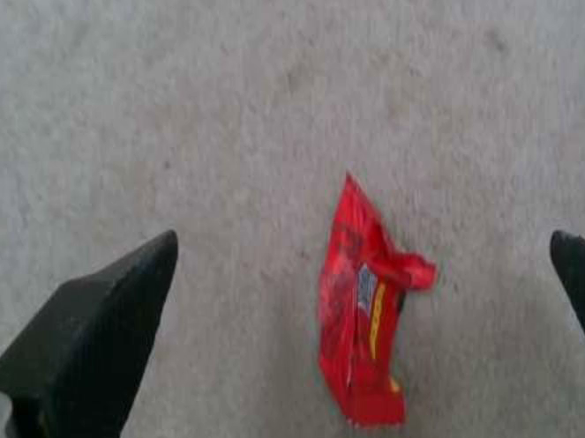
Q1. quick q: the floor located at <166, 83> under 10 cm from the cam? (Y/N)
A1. N

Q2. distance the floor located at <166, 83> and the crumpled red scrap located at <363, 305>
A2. 12.9 cm

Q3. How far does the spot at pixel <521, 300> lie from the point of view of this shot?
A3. 17.9 cm

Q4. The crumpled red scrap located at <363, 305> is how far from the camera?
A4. 17.0 cm

